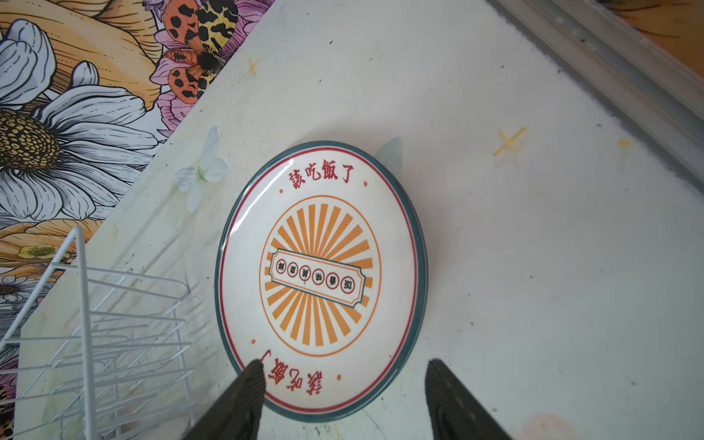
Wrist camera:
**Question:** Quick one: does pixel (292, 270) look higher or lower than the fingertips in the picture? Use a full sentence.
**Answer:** In the picture, pixel (292, 270) appears higher than the fingertips.

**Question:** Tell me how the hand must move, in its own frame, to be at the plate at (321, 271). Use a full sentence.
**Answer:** The TCP reaches the plate at (321, 271) after a tool-frame translation of 0.7in to the left, 1.2in down and 4.3in forward.

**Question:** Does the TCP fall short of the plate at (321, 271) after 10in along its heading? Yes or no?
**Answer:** no

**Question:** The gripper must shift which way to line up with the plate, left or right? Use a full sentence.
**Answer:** Aligning the TCP with the plate requires a shift to the left.

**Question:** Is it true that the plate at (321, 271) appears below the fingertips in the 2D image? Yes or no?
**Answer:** No.

